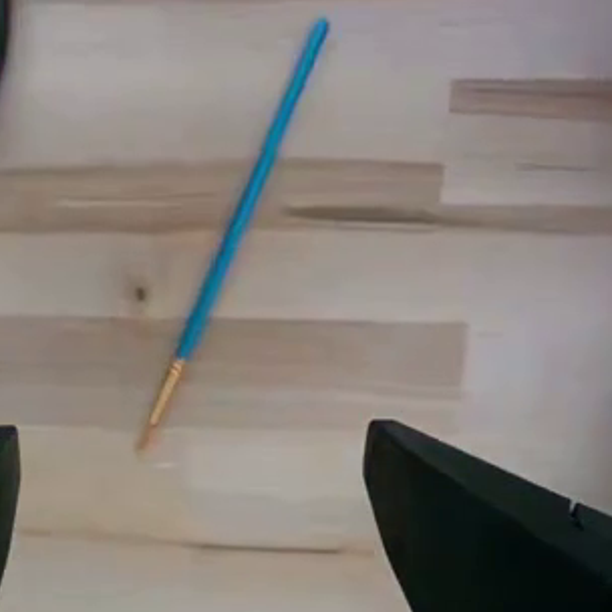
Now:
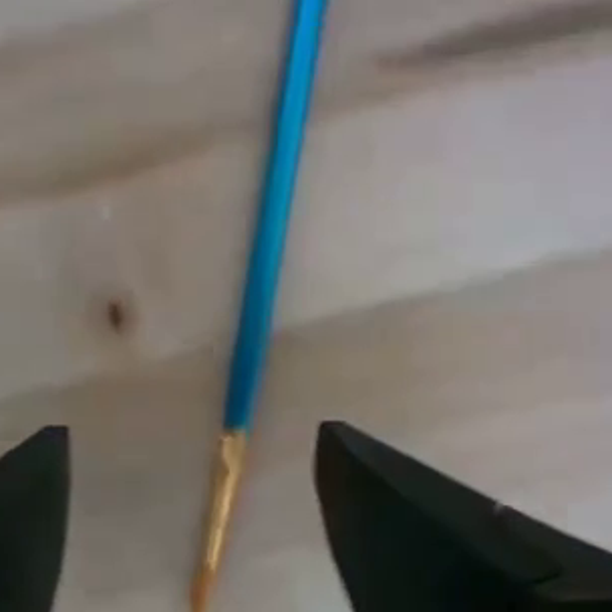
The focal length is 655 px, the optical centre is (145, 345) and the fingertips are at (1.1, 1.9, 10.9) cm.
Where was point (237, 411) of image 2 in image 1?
[182, 349]
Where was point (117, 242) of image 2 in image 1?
[149, 261]
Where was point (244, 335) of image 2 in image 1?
[195, 315]
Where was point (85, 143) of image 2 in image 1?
[145, 213]
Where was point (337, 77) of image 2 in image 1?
[264, 212]
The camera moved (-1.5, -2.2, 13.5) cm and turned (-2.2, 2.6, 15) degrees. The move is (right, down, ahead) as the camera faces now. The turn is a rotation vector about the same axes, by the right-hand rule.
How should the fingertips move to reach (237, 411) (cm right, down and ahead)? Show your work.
Same point in image 1: (182, 349)
Lens distortion: small
With the camera's turn undone = (182, 349) rotated by (2.2, -2.6, -15) degrees = (149, 318)
Parallax in y = 318 − 411 = -93 px
Pixels from centre = 318 − 345 = -27 px
Depth = (focal length × move down − pixels from centre × move ahead) / parallax = (655 × (-2.2) − (-27) × 13.5) / (-93) = (-1441 − (-364.5)) / (-93) = -1076.5 / (-93) = 11.6 cm
Right of the camera = (x − centre x) × depth / focal length = (237 − 145) × 11.6 / 655 = 1.6 cm
Down from the camera = (y − centre y) × depth / focal length = (411 − 345) × 11.6 / 655 = 1.2 cm
Offset = (right, down, depth) − fingertips = (1.6, 1.2, 11.6) − (1.1, 1.9, 10.9) = (0.5, -0.7, 0.7) cm
Is that point where the fingertips would close? maybe
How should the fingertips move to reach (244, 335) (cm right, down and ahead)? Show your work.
Same point in image 1: (195, 315)
Lens distortion: small
With the camera's turn undone = (195, 315) rotated by (2.2, -2.6, -15) degrees = (153, 282)
Parallax in x = 153 − 244 = -91 px
Pixels from centre = 153 − 145 = 8 px
Depth = (focal length × move right − pixels from centre × move ahead) / parallax = (655 × (-1.5) − 8 × 13.5) / (-91) = (-982.5 − 108) / (-91) = -1090.5 / (-91) = 12.0 cm
Right of the camera = (x − centre x) × depth / focal length = (244 − 145) × 12.0 / 655 = 1.8 cm
Down from the camera = (y − centre y) × depth / focal length = (335 − 345) × 12.0 / 655 = -0.2 cm
Offset = (right, down, depth) − fingertips = (1.8, -0.2, 12.0) − (1.1, 1.9, 10.9) = (0.7, -2.1, 1.1) cm
Is that point where the fingertips would close? no
